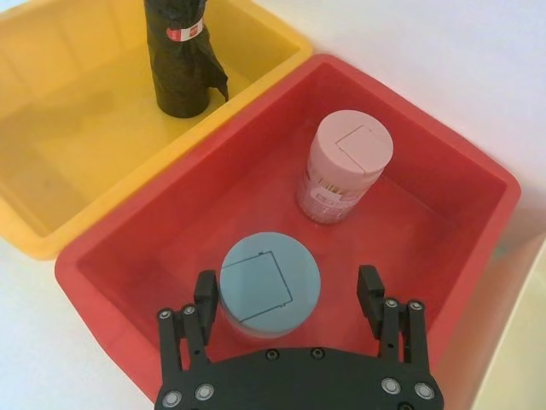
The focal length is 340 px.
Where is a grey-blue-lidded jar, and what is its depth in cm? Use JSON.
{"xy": [270, 286], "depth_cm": 16.4}
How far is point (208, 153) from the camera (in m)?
0.21
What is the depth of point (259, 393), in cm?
9.4
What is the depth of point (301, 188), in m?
0.25
